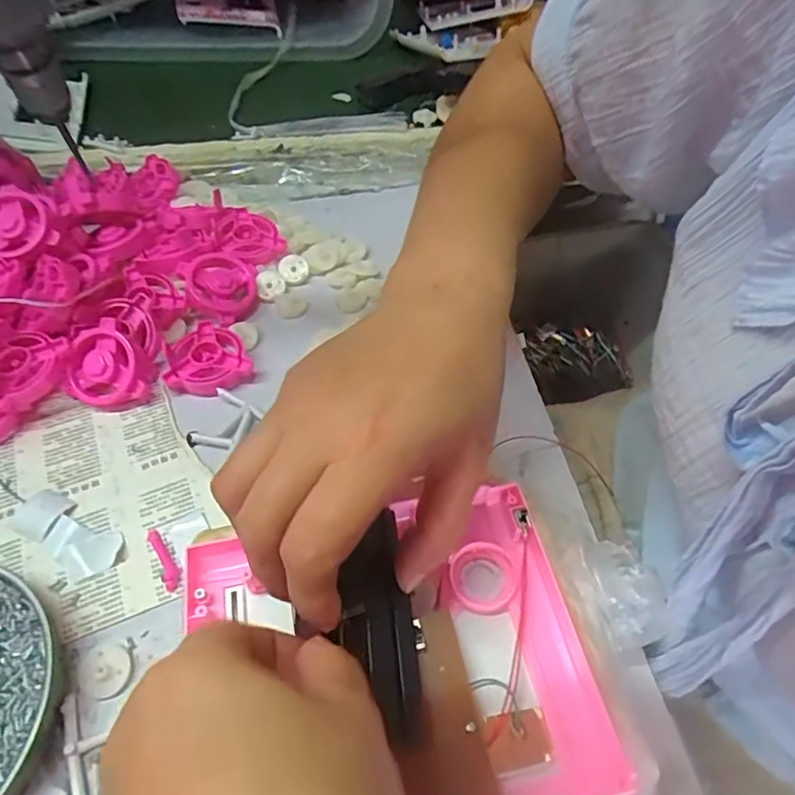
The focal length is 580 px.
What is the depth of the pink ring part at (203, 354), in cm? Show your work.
Edges: (163, 374), (255, 374)
Actual span ≈ 6.0 cm
Apparent span = 255 − 163 = 92 px
Depth = focal length × actual span / apparent span = 580 × 6.0 / 92 = 37.8 cm
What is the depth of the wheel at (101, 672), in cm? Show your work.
Edges: (105, 644), (105, 701)
Actual span ≈ 2.6 cm
Apparent span = 701 − 644 = 57 px
Depth = focal length × actual span / apparent span = 580 × 2.6 / 57 = 26.5 cm
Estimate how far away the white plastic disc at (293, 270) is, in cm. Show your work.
Edges: (277, 269), (309, 269)
Actual span ≈ 2.5 cm
Apparent span = 309 − 277 = 32 px
Depth = focal length × actual span / apparent span = 580 × 2.5 / 32 = 45.3 cm
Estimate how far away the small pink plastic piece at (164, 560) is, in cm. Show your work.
Edges: (153, 528), (176, 590)
Actual span ≈ 3.5 cm
Apparent span = √((176 − 153)² + (590 − 528)²) = 66 px
Depth = focal length × actual span / apparent span = 580 × 3.5 / 66 = 30.8 cm
